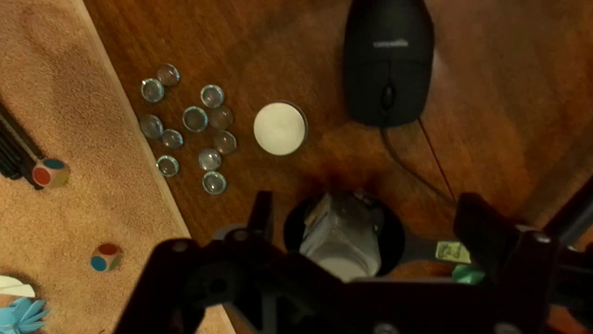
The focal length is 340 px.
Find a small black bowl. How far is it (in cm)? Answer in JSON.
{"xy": [394, 232], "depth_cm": 26.8}
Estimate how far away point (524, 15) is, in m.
0.239
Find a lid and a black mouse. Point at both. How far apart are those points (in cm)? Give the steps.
Lid: pixel (280, 129), depth ~ 27.9 cm
Black mouse: pixel (389, 69), depth ~ 23.0 cm
Difference across the image ~ 8.4 cm
Depth difference = 27.9 - 23.0 = 4.9 cm
Straight-line distance = sqrt(difference across the image**2 + depth difference**2) = sqrt(8.4**2 + 4.9**2) = 9.7 cm
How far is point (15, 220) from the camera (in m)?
0.334
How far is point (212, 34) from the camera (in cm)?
26.7
